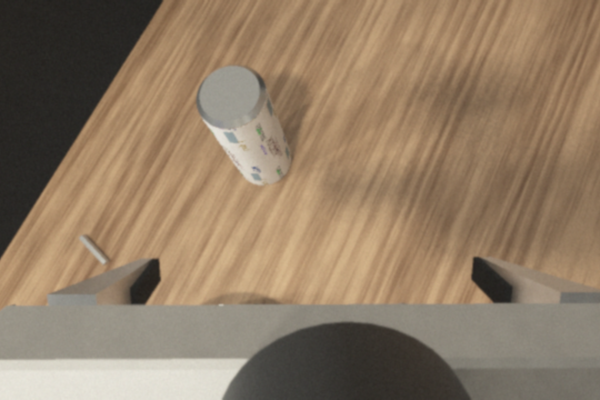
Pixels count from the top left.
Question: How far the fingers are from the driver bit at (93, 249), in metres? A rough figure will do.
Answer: 0.35 meters

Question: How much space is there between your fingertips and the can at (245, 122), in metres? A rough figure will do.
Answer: 0.19 meters

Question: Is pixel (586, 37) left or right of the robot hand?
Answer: right

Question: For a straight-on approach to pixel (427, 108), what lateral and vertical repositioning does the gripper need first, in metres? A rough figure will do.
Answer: 0.13 meters to the right, 0.04 meters up

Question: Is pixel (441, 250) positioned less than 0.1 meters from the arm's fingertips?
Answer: no

